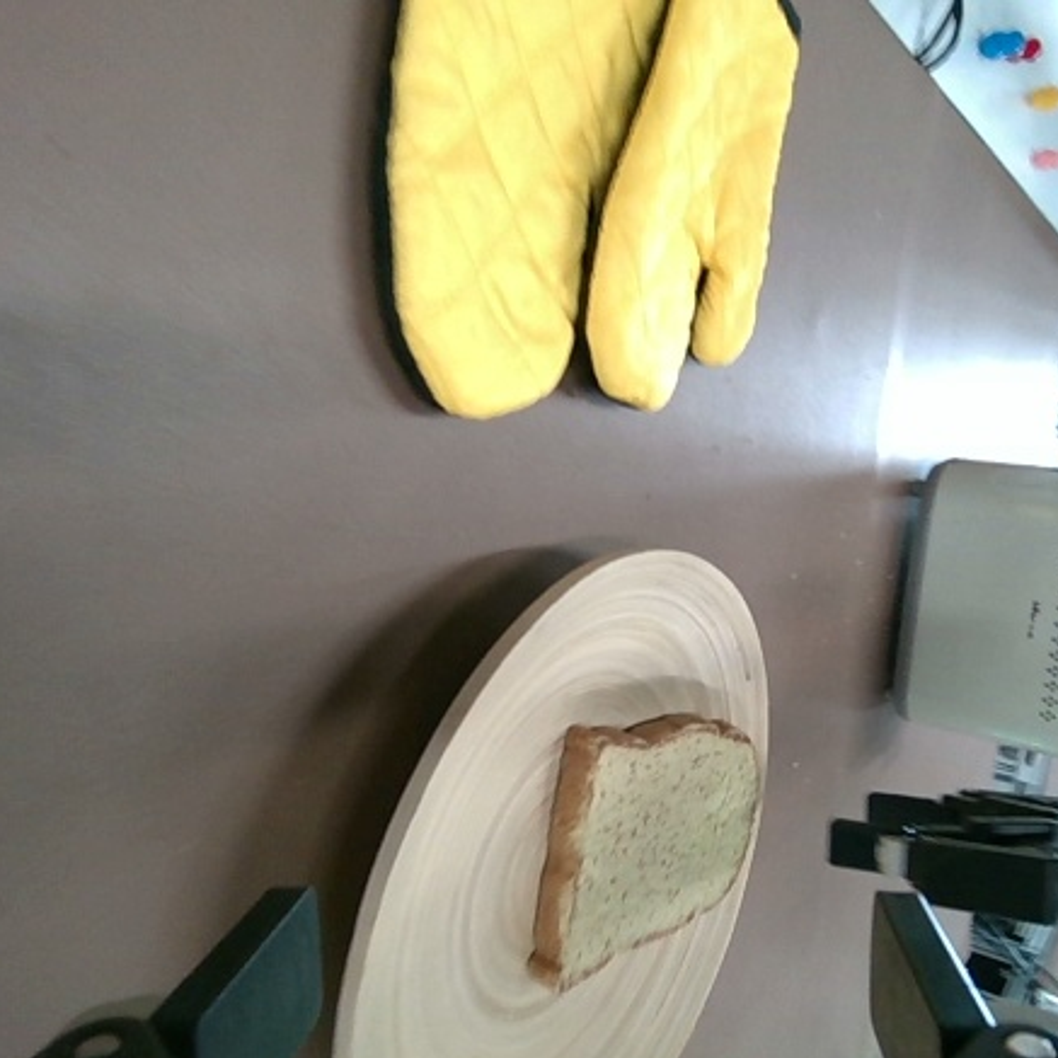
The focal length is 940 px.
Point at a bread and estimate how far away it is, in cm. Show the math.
Pixel: (654, 812)
Edges: (632, 948), (669, 716)
Span in pixels = sqrt((669 - 632)^2 + (948 - 716)^2) = 235 px
True span ≈ 11.5 cm
Distance = focal length * true span / span in pixels = 940 * 11.5 / 235 = 46.0 cm
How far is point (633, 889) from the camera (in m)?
0.45
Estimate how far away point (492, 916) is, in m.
0.39
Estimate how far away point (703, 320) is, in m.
0.44
